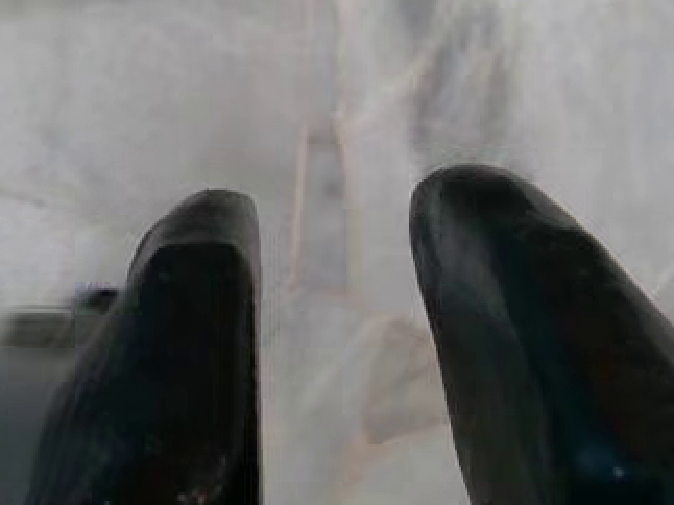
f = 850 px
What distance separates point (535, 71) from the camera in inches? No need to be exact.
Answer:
Around 27 inches
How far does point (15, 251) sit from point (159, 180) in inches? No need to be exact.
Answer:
Around 5 inches
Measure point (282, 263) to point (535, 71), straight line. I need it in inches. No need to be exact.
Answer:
Around 10 inches
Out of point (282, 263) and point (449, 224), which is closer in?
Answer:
Point (449, 224)
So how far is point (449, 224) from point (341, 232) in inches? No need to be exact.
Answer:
Around 23 inches
